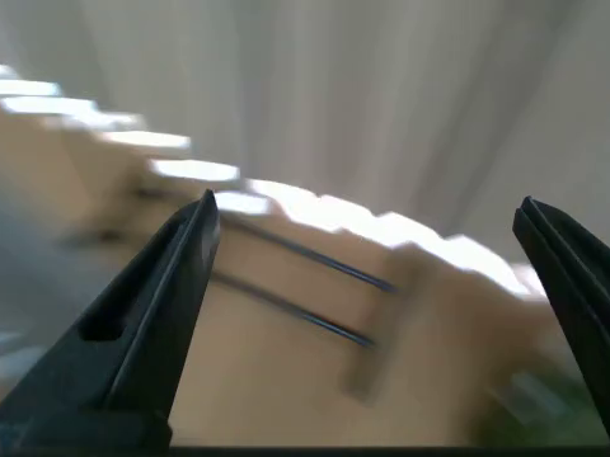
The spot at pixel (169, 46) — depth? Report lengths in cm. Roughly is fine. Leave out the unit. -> 87
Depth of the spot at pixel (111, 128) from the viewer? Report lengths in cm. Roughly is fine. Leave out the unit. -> 116
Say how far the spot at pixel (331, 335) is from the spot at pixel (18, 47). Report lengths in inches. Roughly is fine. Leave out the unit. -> 40
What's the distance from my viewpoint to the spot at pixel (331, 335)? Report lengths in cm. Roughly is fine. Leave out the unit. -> 94
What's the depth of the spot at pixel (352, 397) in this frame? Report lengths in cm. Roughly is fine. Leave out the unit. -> 86
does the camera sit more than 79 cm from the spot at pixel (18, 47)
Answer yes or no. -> Yes
